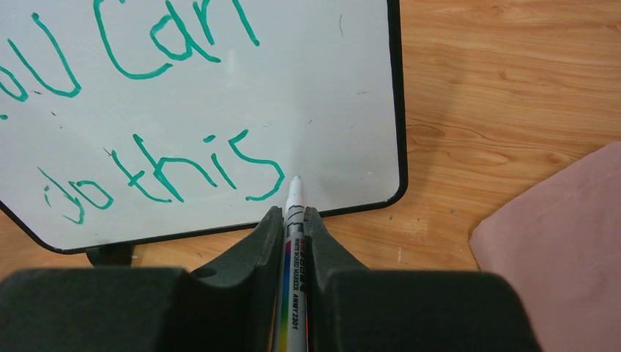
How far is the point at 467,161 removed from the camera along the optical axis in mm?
249

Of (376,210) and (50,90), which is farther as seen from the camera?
(376,210)

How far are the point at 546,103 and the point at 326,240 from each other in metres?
0.255

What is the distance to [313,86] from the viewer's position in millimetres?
177

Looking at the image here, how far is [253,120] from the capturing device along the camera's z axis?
0.621 ft

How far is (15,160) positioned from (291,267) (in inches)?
8.83

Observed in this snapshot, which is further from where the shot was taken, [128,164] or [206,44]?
[128,164]

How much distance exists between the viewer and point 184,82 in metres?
0.178

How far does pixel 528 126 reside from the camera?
0.821ft

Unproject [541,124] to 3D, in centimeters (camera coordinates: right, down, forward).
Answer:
(18.7, -4.0, 24.9)

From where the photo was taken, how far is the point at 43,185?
0.222 metres

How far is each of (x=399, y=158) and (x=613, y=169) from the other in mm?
151

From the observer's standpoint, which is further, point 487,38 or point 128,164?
point 487,38

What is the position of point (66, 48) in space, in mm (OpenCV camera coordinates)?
(-132, -69, 170)

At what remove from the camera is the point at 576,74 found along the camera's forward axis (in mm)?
258

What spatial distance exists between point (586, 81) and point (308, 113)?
0.241m

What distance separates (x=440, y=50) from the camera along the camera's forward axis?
0.963 ft

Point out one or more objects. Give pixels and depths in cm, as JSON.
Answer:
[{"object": "marker", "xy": [295, 213], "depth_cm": 13.9}]
